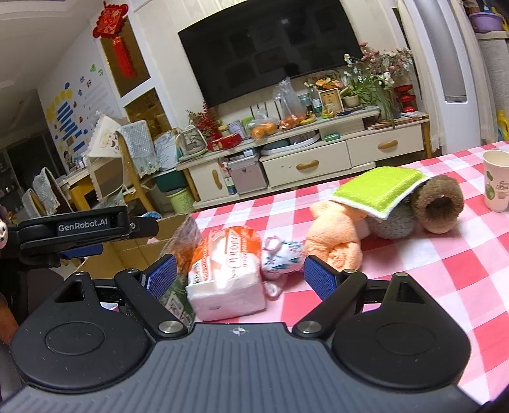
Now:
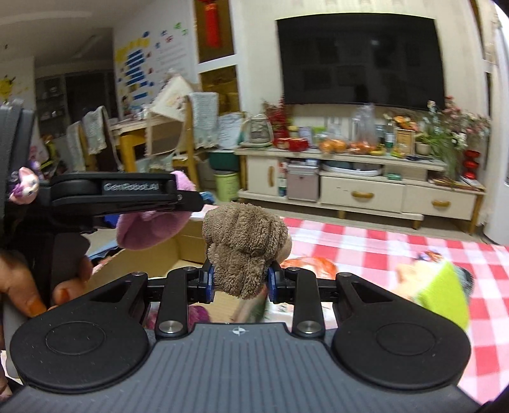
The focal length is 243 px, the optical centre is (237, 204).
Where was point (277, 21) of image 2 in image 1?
[178, 34]
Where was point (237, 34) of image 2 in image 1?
[149, 59]
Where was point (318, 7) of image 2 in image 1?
[214, 6]
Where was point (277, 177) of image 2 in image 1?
[223, 178]
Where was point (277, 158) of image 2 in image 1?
[216, 160]
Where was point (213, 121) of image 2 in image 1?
[149, 147]
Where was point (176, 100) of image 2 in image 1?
[109, 139]
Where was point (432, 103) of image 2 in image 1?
[347, 56]
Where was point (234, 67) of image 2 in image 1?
[154, 89]
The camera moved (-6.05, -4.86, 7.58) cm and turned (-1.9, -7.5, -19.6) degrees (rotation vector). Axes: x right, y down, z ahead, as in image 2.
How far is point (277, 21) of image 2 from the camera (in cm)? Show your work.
Same point in image 1: (178, 34)
Lens distortion: too large to triangulate
Estimated depth ≈ 132.3 cm
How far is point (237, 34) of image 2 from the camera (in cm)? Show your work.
Same point in image 1: (149, 59)
Lens distortion: too large to triangulate
Estimated depth ≈ 157.7 cm
